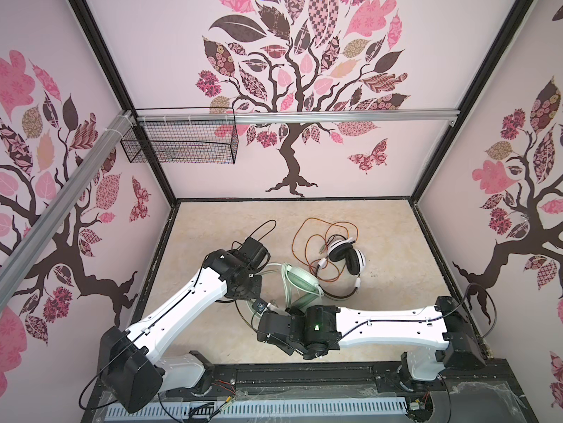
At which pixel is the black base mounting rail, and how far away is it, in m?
(273, 379), 0.772 m
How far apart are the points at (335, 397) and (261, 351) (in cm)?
25.1
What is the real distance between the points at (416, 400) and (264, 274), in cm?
58.8
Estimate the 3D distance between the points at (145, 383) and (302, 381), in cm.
50.2
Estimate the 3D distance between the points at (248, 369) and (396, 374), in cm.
44.5
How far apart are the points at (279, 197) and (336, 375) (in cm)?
78.5
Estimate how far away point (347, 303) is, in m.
0.91
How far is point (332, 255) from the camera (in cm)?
96.2
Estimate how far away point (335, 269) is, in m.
1.00
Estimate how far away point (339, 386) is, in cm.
74.8
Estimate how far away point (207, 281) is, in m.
0.50
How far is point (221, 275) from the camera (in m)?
0.51
